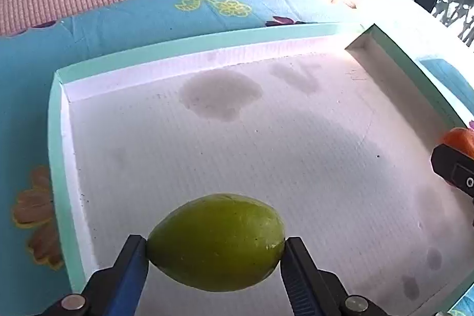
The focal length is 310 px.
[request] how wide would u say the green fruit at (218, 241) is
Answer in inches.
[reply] Something like 1.4 inches.
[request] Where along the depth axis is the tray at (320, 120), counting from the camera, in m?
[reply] Roughly 0.221 metres.
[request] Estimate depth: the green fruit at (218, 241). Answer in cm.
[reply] It's 10.4 centimetres away.
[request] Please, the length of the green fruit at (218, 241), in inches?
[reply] I make the green fruit at (218, 241) about 2.0 inches.
